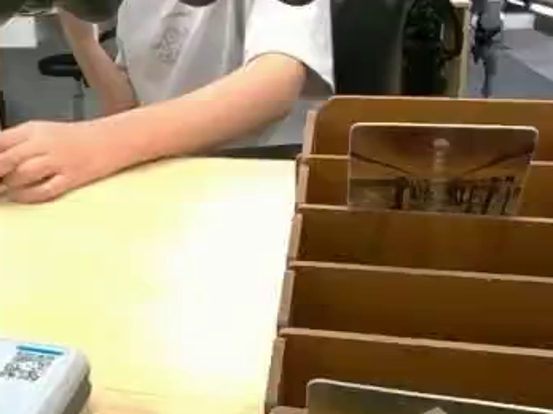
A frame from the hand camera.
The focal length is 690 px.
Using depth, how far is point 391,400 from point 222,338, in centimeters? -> About 20.8 cm, straight-line.
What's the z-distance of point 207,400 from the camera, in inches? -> Somewhere near 11.7 in.
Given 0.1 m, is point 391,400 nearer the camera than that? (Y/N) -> N.
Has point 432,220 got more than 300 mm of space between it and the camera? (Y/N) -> N.
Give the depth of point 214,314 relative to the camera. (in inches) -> 14.2 in.
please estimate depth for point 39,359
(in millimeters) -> Depth: 271 mm.
